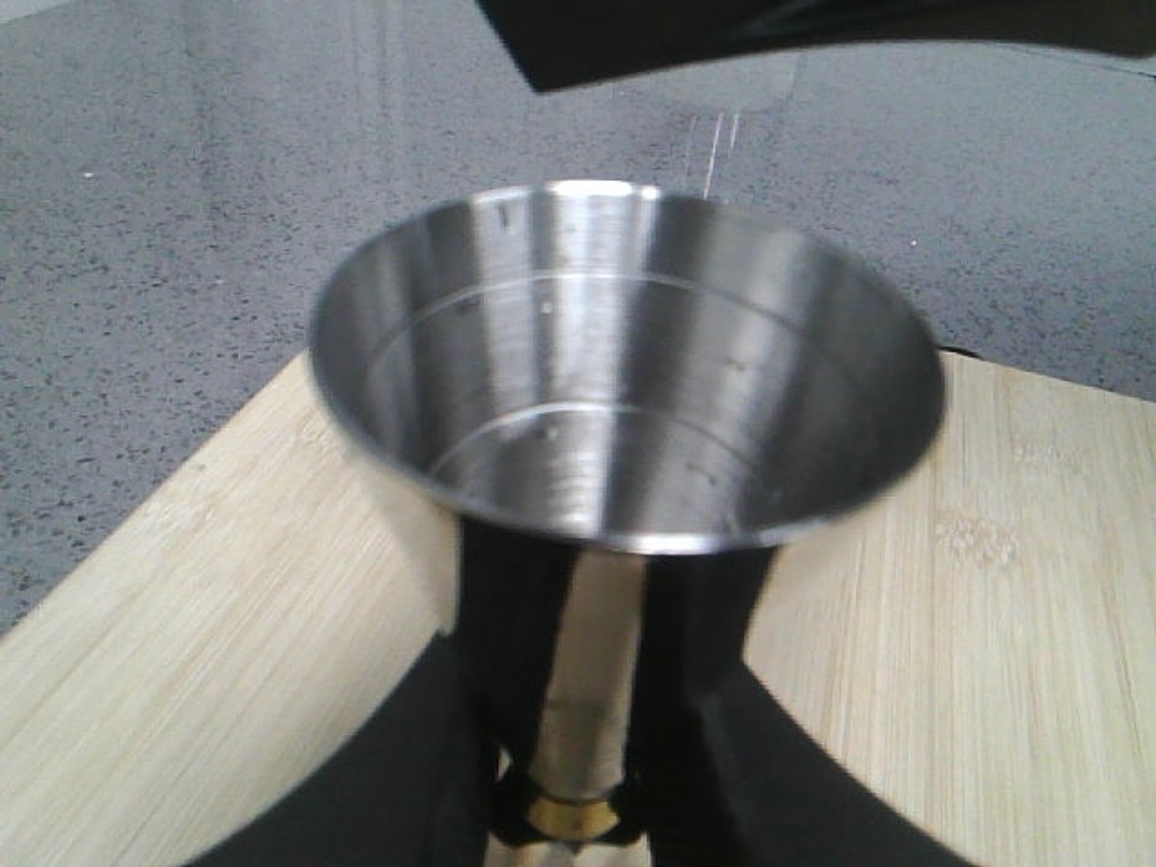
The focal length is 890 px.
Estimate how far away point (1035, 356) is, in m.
0.327
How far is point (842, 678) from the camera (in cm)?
18.7
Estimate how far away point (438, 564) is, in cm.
6.7
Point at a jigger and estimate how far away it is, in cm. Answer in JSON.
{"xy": [633, 387], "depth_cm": 10.9}
